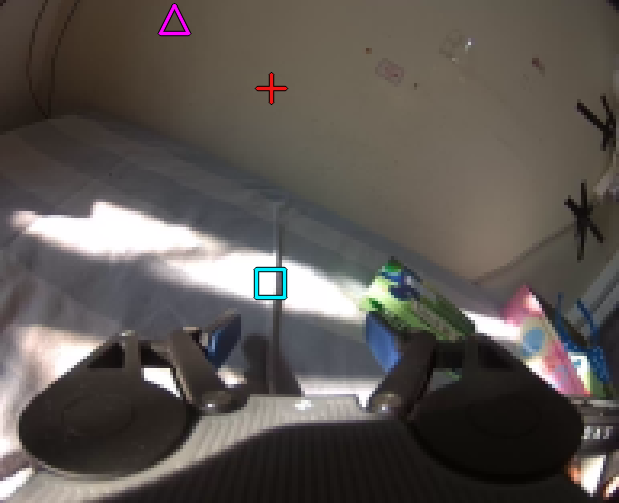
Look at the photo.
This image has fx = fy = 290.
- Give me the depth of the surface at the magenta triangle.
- around 27.2 centimeters
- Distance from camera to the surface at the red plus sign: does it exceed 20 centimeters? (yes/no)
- yes
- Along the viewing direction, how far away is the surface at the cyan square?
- around 22.2 centimeters
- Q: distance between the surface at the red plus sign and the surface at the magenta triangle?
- around 18.3 centimeters
